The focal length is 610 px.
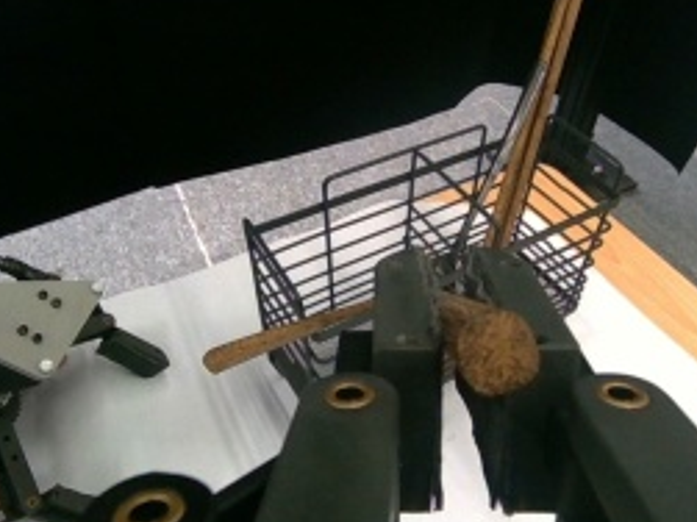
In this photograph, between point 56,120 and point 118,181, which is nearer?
point 56,120

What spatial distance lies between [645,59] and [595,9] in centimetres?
16.1

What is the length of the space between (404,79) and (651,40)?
1.840ft

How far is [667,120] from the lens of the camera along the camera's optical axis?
1336 millimetres

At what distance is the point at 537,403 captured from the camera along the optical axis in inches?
2.96

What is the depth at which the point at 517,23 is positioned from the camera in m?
1.498

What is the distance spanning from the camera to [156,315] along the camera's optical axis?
445 mm

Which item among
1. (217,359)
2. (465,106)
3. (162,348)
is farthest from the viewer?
(465,106)

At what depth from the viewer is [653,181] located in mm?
1594

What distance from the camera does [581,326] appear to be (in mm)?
436

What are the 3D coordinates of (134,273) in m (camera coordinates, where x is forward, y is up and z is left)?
(1.369, -0.028, 0.469)

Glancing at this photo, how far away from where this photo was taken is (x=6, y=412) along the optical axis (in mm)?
313

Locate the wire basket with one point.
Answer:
(437, 229)

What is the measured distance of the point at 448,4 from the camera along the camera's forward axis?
4.432 ft

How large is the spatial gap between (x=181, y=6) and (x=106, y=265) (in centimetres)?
60.1

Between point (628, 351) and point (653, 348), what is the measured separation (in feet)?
0.067

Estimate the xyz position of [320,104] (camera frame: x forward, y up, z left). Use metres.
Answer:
(1.360, 0.351, 0.060)

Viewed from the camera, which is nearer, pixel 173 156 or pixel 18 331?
pixel 18 331
